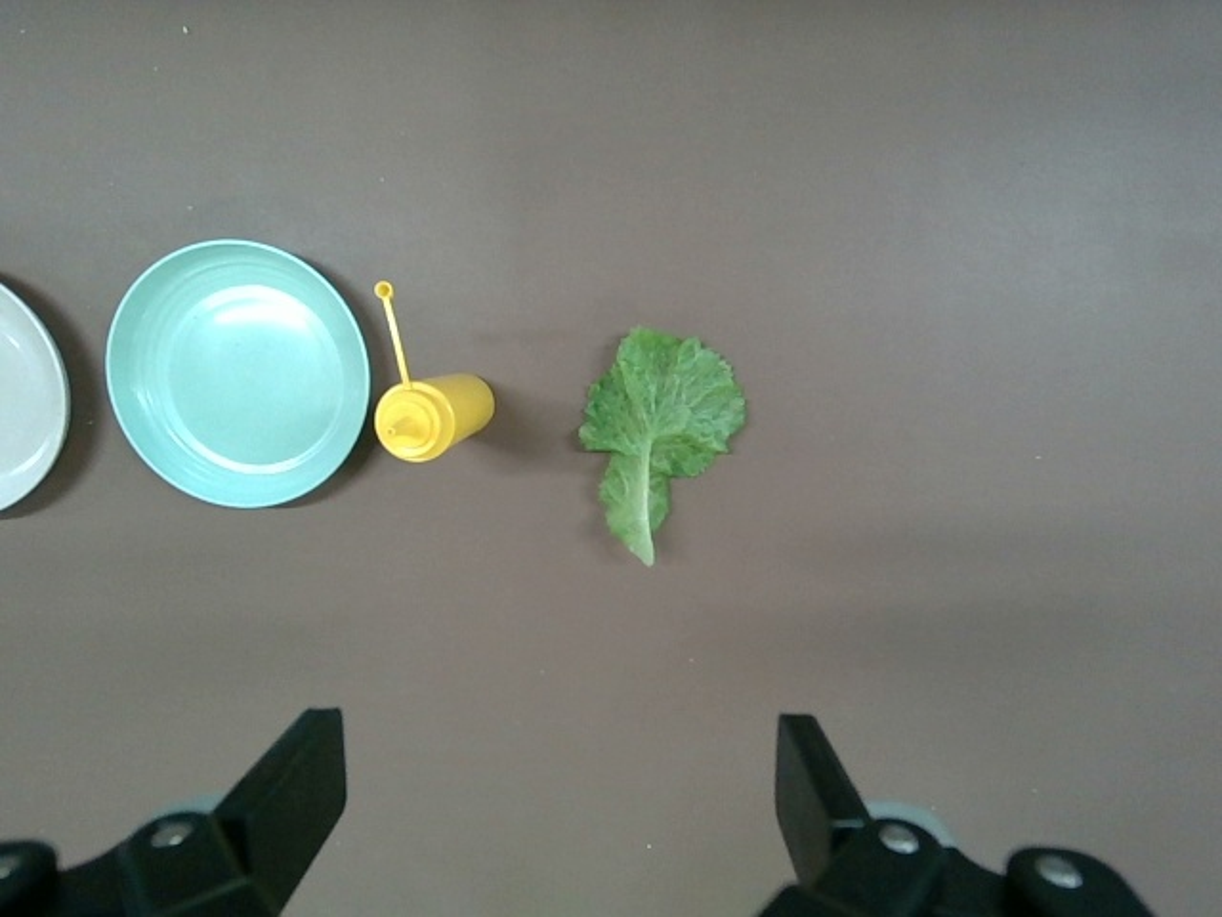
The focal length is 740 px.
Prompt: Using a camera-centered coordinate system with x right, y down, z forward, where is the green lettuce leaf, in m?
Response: (0.040, -0.039, 0.553)

